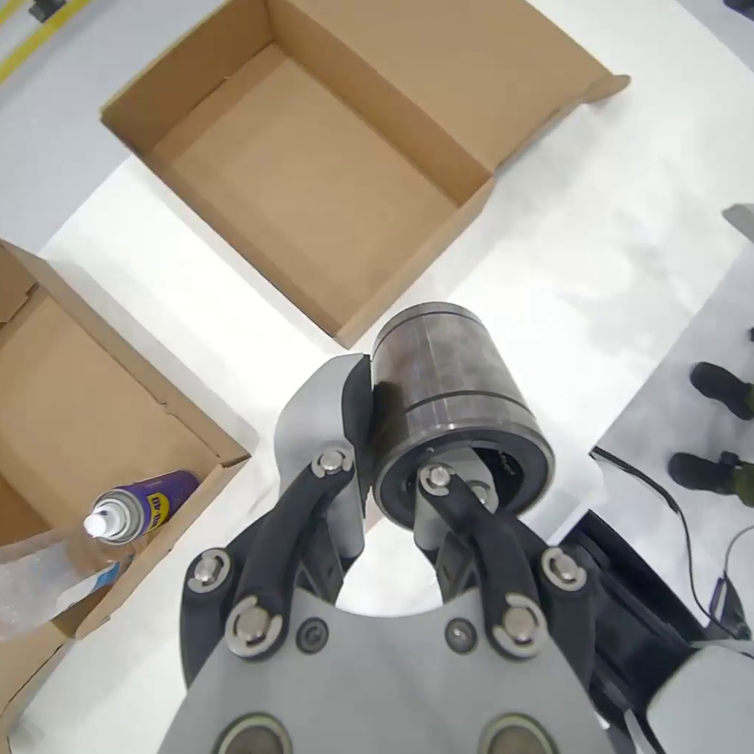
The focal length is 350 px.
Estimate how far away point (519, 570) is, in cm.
7.1
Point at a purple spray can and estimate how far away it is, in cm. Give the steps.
Location: (152, 499)
Opposite edges: (133, 483), (154, 530)
Size in pixels = √((154 − 133)² + (530 − 483)²) = 51 px
Physical size ≈ 4.2 cm
Distance from the camera = focal length × physical size ÷ size in pixels = 350 × 4.2 ÷ 51 = 28.8 cm
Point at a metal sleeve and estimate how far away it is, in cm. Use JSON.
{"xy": [453, 410], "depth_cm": 10.6}
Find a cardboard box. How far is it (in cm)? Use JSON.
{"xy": [44, 410], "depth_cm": 34.7}
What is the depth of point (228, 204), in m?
0.366
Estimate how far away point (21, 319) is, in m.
0.347
